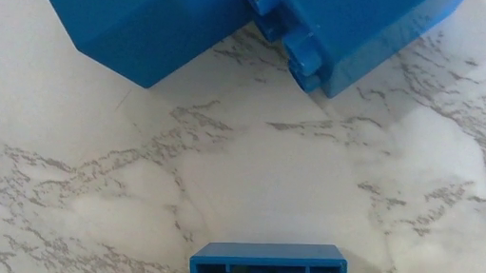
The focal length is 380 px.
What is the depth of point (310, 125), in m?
0.099
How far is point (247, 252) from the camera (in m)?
0.083
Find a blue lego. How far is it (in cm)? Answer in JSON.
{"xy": [143, 11], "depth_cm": 7.3}
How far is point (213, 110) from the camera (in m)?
0.102
